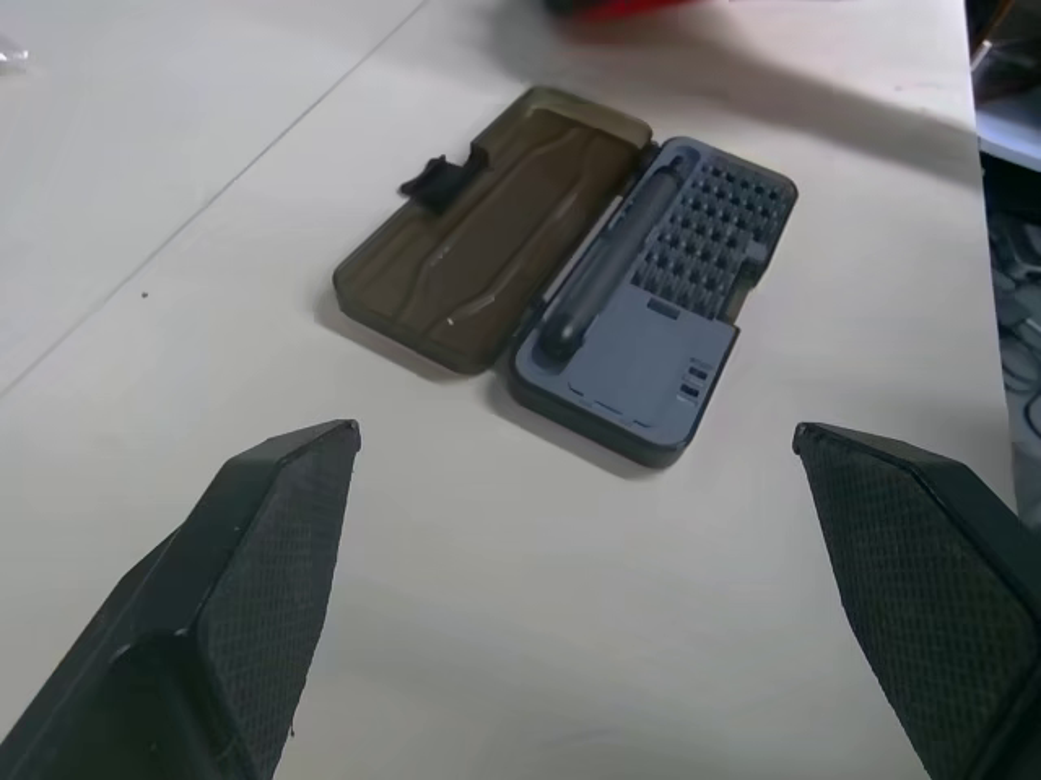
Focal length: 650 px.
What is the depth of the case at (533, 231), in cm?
32.0
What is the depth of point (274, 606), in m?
0.07
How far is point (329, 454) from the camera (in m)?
0.09
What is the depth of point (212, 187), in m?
0.32
